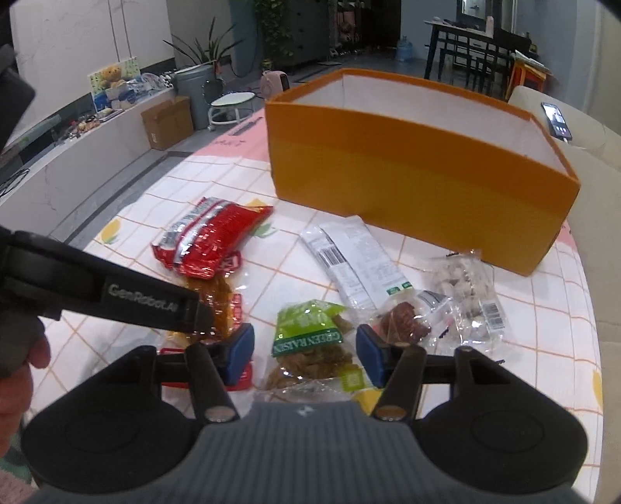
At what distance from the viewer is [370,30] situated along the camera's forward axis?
161.06 inches

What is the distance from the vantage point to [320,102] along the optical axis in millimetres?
339

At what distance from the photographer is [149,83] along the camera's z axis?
4.562ft

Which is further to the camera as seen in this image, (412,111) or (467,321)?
(412,111)

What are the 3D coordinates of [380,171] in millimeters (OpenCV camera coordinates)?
(63, -78, 239)

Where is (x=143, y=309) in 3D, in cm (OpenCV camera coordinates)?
(-6.5, 1.9, 10.1)

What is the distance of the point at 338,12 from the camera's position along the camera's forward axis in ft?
11.546

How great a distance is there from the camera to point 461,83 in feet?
8.918

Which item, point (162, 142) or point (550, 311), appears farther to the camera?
point (162, 142)

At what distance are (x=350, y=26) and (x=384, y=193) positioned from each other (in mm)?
5473

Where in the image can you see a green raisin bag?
[311,341]

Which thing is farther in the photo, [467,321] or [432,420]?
[467,321]

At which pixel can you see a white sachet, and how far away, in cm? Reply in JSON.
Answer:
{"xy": [357, 264], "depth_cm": 23.6}

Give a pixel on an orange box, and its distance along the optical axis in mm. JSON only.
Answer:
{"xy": [408, 175], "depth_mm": 229}

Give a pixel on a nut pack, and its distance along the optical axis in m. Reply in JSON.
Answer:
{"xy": [470, 302], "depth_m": 0.200}

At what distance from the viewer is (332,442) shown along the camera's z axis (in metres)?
0.047

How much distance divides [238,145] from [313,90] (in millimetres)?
169

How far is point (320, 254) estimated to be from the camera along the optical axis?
0.806 ft

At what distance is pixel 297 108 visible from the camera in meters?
0.231

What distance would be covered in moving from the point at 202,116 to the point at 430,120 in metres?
1.555

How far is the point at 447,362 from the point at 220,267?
196 millimetres
